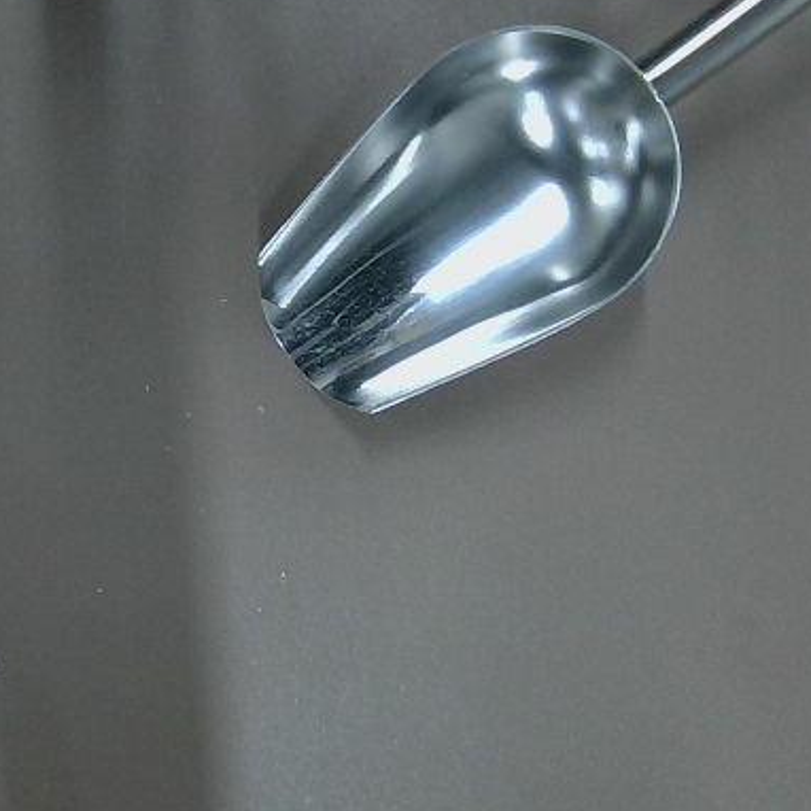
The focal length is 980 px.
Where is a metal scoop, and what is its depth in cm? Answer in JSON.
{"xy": [504, 202], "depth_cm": 33.9}
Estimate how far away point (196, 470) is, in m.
0.37
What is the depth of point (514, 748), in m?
0.37
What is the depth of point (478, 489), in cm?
36.9
